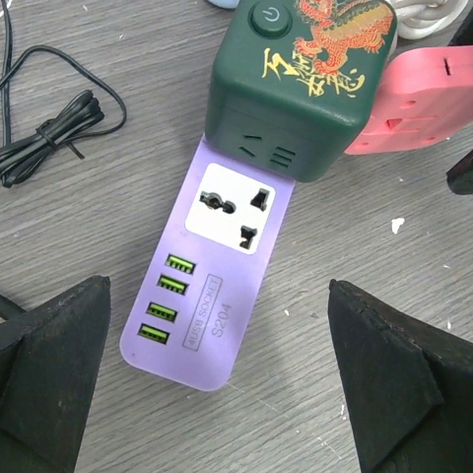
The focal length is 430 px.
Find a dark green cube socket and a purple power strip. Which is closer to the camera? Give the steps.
Dark green cube socket: at (304, 48), depth ≈ 14.4 cm
Purple power strip: at (183, 332), depth ≈ 17.9 cm
Compare the depths: 14.4 < 17.9
Closer to the camera: dark green cube socket
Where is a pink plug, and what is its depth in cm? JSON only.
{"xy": [444, 84], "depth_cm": 15.4}
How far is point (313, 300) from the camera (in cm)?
22.4
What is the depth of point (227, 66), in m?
0.141
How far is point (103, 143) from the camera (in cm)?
21.7
